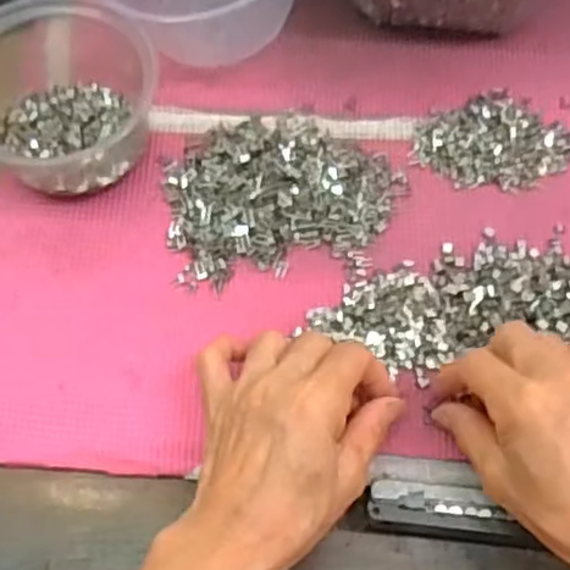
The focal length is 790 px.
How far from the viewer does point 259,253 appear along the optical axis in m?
0.46

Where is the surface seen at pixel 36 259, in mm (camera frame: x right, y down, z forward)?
(-142, -13, 465)

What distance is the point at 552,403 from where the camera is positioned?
0.33m

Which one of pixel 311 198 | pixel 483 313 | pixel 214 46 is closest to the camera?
pixel 483 313

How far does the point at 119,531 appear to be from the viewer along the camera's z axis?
0.40 meters

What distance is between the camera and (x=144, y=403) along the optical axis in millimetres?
427

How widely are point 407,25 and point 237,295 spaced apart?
0.22 m

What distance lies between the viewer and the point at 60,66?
53.3cm

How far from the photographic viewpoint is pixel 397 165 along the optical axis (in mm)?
491

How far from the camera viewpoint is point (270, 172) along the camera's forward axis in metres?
0.48

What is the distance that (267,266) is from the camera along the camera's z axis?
46.1cm

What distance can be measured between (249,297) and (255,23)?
18.3 cm

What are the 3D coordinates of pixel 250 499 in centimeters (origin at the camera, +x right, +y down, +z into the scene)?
(-1.5, 9.3, 33.4)

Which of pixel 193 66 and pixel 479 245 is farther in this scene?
pixel 193 66

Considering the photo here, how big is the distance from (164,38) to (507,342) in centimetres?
28.9

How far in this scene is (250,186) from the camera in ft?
1.56

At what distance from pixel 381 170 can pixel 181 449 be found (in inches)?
8.14

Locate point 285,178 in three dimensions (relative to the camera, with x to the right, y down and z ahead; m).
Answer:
(0.001, -0.061, 0.477)

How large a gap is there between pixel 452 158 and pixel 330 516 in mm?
245

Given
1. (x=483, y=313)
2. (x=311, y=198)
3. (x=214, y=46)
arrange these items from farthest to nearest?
1. (x=214, y=46)
2. (x=311, y=198)
3. (x=483, y=313)

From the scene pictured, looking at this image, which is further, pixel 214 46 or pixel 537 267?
pixel 214 46

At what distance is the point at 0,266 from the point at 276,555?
243 millimetres

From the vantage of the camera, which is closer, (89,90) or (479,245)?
(479,245)
